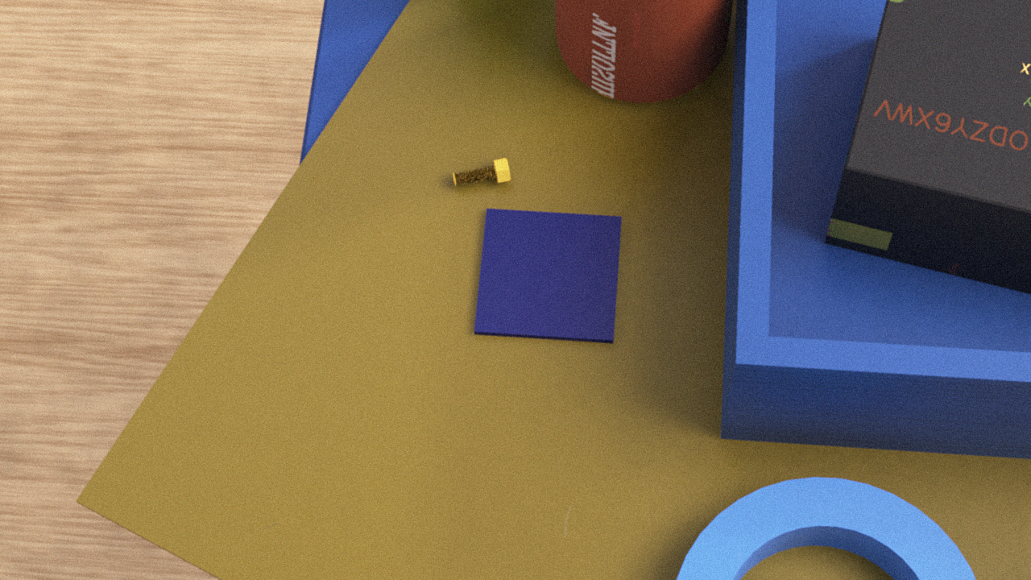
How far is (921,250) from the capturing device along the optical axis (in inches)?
28.59

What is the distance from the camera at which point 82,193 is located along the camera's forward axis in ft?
4.82

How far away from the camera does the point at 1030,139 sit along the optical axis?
0.69 meters

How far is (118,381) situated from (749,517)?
2.693 ft

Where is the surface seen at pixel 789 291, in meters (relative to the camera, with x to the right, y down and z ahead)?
(0.110, 0.000, 0.737)

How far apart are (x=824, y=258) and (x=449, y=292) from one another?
15.2 cm

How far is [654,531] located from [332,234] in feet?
0.60

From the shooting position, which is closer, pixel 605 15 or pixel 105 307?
pixel 605 15

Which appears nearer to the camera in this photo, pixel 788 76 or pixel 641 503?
pixel 641 503

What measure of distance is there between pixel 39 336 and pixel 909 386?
917 millimetres

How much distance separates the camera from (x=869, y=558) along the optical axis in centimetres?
69.0

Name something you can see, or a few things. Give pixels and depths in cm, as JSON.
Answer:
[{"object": "tile", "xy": [548, 275], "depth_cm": 74.3}]

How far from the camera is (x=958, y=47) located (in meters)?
0.71

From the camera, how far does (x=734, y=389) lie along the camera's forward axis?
668mm

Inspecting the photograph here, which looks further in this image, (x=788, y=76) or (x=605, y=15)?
(x=788, y=76)

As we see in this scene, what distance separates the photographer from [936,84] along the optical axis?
2.303 ft

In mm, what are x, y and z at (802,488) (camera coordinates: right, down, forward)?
(106, 73, 679)

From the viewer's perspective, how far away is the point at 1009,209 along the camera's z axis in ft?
2.23
